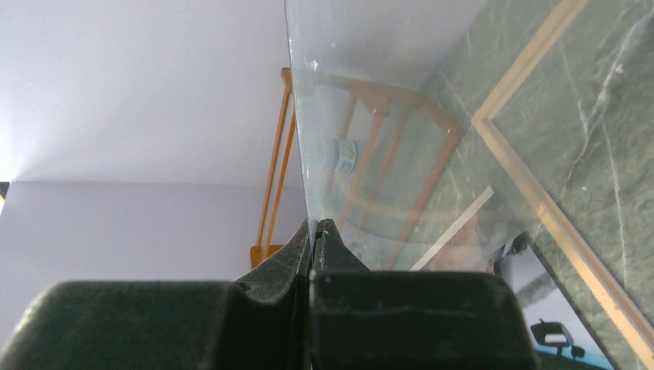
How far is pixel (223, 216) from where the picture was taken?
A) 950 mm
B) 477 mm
A) 950 mm
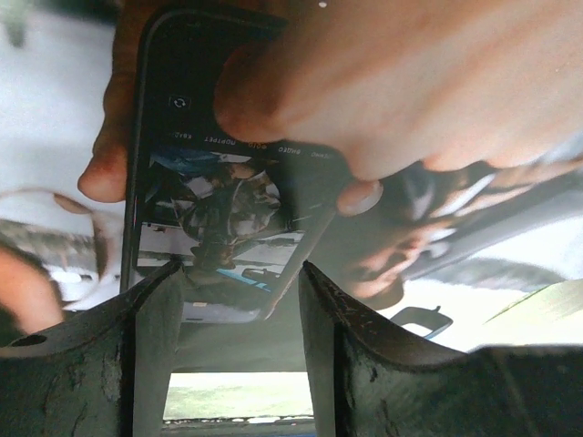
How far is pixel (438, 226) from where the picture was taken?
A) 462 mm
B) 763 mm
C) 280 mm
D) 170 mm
D) 170 mm
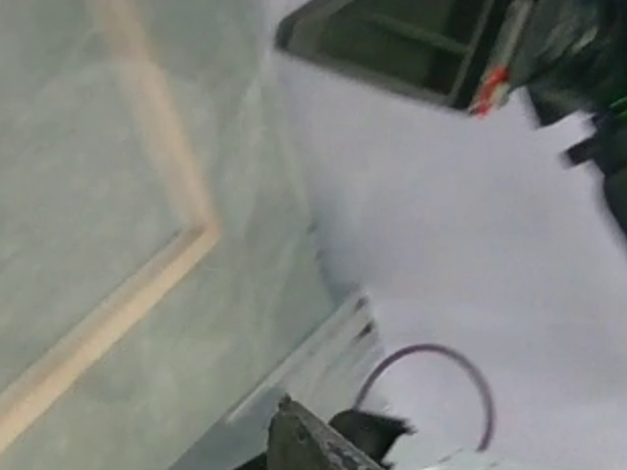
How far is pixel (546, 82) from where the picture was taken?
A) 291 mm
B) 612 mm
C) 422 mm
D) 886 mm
C) 422 mm
